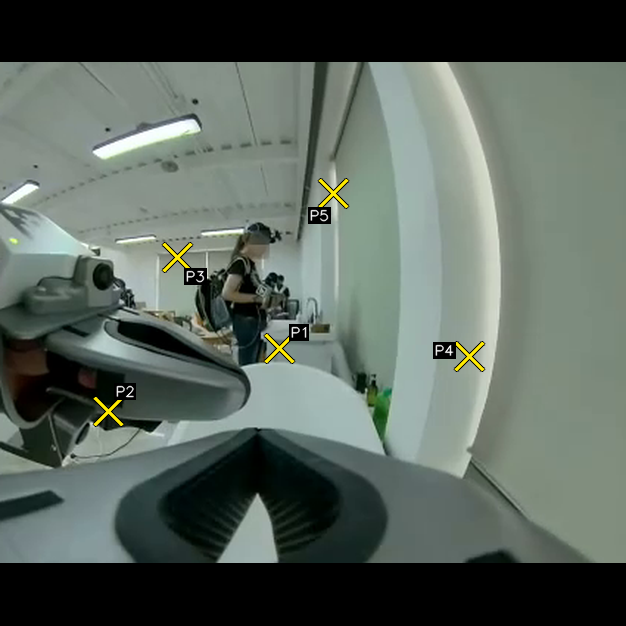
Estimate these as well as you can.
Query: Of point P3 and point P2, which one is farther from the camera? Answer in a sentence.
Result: Point P3 sits farther back.
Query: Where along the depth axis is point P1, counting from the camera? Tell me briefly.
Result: About 4.6 ft.
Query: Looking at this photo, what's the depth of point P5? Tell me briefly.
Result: Looks like 6.9 ft.
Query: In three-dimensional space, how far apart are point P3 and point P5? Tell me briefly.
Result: 9.6 ft or so.
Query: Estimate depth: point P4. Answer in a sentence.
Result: I'd estimate 1.6 ft.
